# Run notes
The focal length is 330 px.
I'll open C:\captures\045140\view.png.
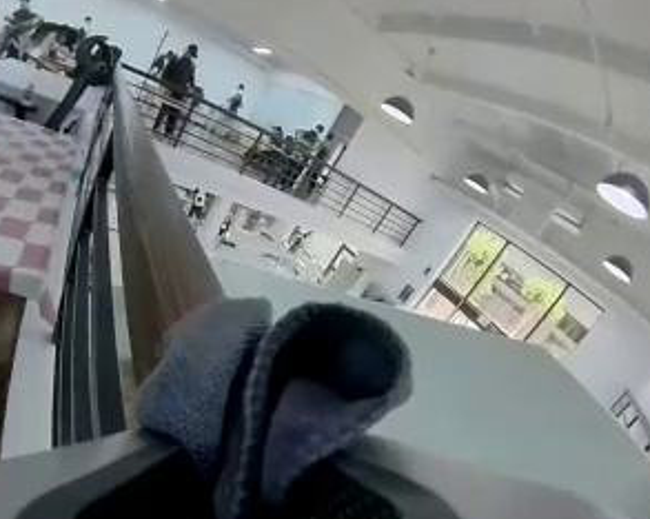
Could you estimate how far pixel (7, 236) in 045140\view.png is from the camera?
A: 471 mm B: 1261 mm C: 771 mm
A
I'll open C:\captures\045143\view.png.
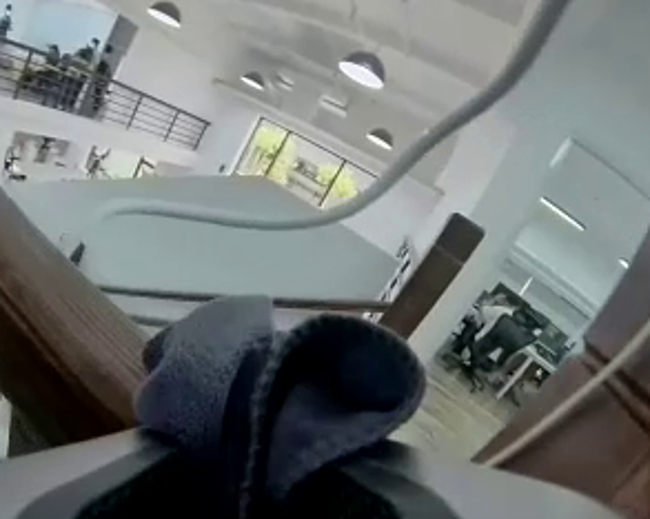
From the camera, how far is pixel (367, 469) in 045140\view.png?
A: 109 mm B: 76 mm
B
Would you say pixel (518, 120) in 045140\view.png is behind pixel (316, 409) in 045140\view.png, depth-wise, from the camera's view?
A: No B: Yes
B
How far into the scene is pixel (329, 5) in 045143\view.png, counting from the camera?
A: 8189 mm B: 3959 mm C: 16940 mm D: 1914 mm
B
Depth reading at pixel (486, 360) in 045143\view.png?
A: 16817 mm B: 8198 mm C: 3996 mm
C
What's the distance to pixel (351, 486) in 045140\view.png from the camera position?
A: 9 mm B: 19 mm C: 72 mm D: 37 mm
C
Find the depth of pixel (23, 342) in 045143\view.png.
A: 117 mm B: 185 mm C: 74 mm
A
